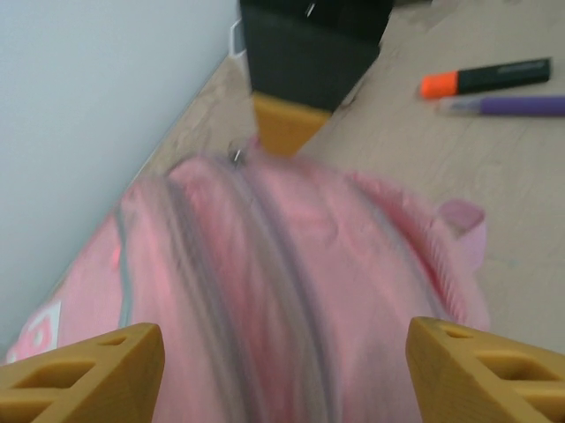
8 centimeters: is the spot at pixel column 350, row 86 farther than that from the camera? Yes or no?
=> Yes
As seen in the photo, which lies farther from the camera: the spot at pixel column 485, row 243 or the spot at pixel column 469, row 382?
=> spot at pixel column 485, row 243
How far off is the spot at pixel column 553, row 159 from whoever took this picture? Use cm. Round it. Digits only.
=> 26
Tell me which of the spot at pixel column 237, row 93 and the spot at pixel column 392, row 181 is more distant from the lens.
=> spot at pixel column 237, row 93
